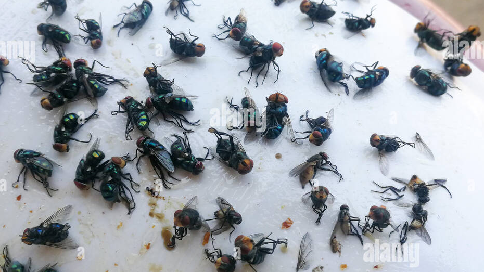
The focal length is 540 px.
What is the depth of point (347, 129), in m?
0.134
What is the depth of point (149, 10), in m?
0.141
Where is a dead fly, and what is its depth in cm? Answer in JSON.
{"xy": [413, 187], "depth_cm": 12.8}
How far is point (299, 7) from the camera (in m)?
0.152
